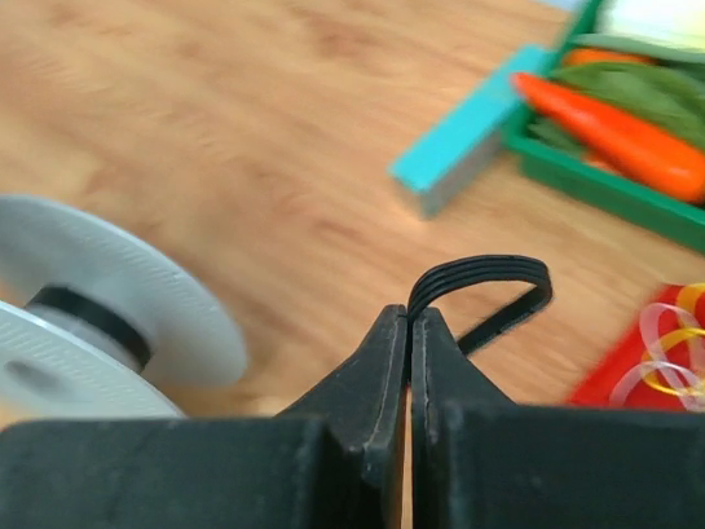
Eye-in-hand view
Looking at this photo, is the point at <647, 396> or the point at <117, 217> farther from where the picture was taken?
The point at <117, 217>.

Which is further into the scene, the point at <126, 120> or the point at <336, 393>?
The point at <126, 120>.

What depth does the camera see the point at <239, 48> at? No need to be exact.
0.62 m.

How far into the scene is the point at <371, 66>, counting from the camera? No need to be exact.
0.58 m.

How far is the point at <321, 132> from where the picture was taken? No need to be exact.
0.56 m.

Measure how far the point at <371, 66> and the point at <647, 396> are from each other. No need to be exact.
0.41 m.

